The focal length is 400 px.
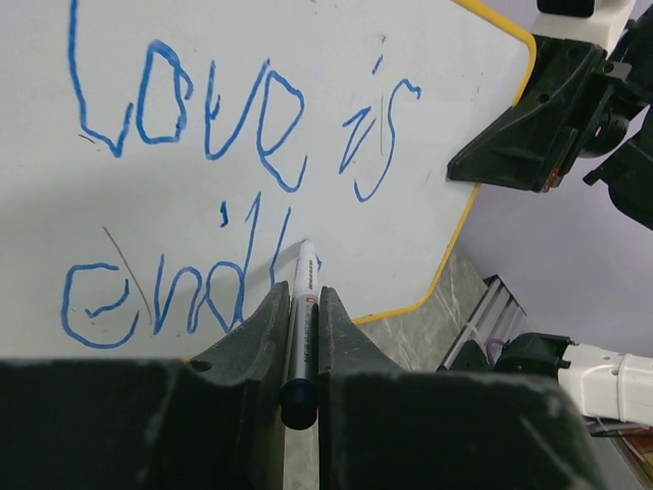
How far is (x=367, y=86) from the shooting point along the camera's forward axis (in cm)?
19.6

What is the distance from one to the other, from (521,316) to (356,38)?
2.250 ft

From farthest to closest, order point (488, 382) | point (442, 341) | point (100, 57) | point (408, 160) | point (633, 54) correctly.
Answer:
point (442, 341) → point (633, 54) → point (408, 160) → point (100, 57) → point (488, 382)

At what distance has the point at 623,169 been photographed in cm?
31.2

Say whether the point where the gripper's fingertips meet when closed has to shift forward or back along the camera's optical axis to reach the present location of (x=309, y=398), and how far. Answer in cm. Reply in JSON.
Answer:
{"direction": "back", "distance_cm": 5.9}

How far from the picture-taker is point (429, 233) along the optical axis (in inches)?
11.41

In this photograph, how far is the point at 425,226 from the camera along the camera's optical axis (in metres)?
0.284

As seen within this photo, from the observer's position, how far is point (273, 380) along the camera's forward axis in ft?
0.291

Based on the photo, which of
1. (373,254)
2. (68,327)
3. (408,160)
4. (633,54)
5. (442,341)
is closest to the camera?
(68,327)

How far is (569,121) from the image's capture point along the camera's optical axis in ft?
0.906

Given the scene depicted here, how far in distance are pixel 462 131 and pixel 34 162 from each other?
22.9 cm

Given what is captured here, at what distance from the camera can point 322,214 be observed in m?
0.219

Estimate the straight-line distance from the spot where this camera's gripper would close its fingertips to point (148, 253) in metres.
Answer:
0.073

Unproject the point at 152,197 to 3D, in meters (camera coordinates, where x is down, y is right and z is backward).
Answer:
(-0.020, -0.069, -0.158)

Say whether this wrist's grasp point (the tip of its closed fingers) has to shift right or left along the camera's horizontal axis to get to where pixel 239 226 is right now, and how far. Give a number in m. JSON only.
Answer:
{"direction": "left", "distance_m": 0.035}

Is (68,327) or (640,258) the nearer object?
(68,327)

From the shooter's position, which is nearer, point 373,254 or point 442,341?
point 373,254

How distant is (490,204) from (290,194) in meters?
0.582

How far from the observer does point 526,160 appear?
0.929 ft

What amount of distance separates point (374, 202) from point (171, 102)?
130mm

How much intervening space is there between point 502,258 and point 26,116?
2.392ft

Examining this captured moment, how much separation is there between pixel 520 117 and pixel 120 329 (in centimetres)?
26.8

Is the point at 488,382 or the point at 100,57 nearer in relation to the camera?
the point at 488,382

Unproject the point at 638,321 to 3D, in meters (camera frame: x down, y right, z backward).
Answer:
(0.116, 0.496, -0.626)

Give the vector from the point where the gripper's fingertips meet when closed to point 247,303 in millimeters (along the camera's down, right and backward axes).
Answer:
(13, -36, -67)

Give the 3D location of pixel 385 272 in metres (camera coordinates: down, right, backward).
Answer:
(0.017, 0.042, -0.279)

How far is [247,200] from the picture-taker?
186 mm
